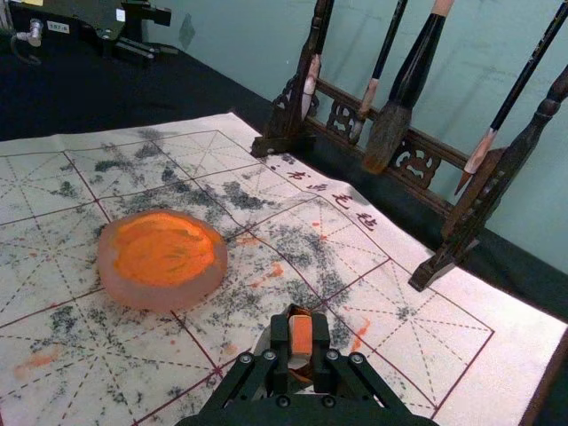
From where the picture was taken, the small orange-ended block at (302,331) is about 15.5cm away.
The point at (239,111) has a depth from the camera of 55.9cm.
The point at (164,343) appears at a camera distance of 21.8cm.
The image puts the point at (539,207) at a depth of 37.1cm.
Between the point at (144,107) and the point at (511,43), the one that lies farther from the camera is the point at (144,107).
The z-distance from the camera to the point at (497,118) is 25.8cm.
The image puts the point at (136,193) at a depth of 33.8cm.
